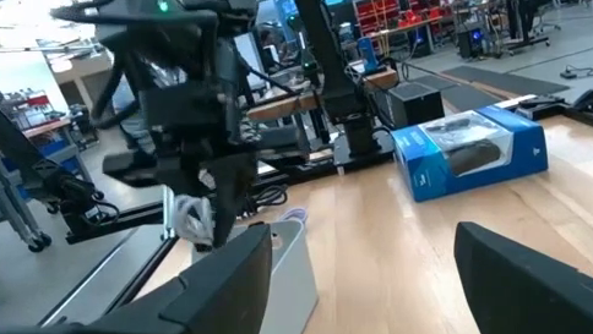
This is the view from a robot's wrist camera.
Distance, the spot at [22, 228] to the blue game-controller box at [471, 153], in feet? -> 13.6
Does the gap between the lens and the blue game-controller box at [471, 153] exceed 1 foot? True or false? -> true
which of the spot at [128, 209] and the spot at [126, 256] does the camera see from farther away -> spot at [126, 256]
